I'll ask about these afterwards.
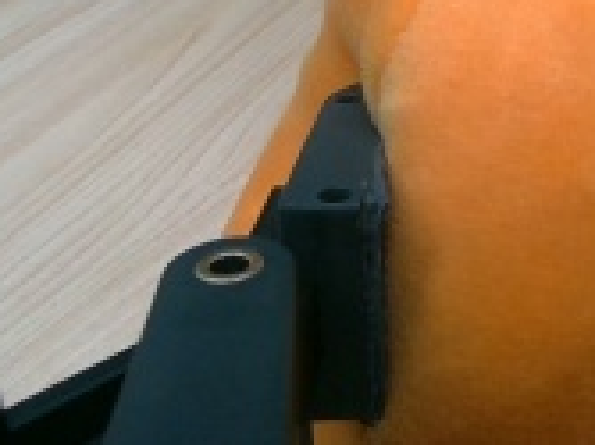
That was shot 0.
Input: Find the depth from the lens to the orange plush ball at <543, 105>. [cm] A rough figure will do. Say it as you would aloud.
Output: eight centimetres
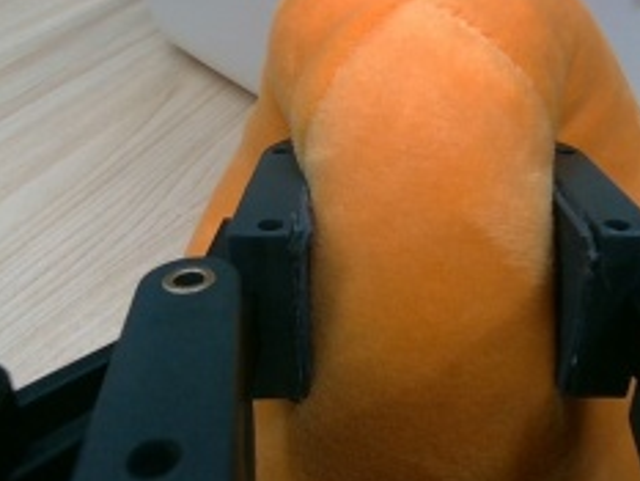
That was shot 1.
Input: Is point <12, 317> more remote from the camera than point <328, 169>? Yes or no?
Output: yes
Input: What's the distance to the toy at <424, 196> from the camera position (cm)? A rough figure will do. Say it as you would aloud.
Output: eight centimetres
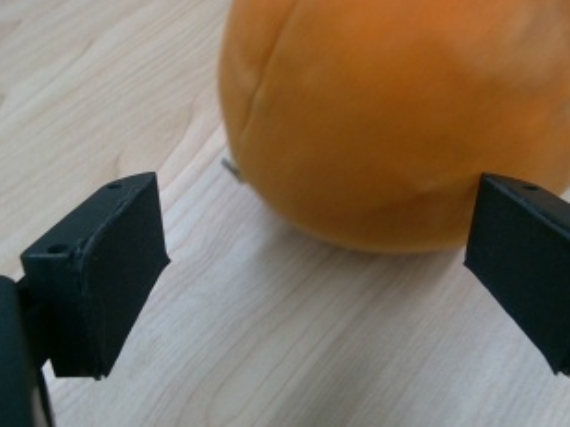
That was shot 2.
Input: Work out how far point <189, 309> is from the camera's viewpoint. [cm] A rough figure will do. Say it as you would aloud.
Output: seventeen centimetres
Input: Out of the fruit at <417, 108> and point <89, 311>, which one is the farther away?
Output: the fruit at <417, 108>
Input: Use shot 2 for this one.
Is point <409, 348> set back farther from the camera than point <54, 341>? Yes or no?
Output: yes
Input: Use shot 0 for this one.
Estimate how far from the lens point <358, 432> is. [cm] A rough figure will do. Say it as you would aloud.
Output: nine centimetres
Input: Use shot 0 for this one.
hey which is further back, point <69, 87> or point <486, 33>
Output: point <69, 87>
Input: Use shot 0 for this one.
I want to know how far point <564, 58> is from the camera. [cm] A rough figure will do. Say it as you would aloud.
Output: eight centimetres
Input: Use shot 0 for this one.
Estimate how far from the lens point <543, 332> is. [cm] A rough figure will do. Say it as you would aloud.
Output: eight centimetres
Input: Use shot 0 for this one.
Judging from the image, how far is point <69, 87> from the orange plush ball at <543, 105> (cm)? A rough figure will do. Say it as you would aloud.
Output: twenty-five centimetres
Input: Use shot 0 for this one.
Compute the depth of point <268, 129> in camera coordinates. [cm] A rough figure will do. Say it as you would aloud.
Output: twenty-seven centimetres
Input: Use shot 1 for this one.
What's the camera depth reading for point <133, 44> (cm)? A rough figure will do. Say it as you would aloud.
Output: thirty-four centimetres
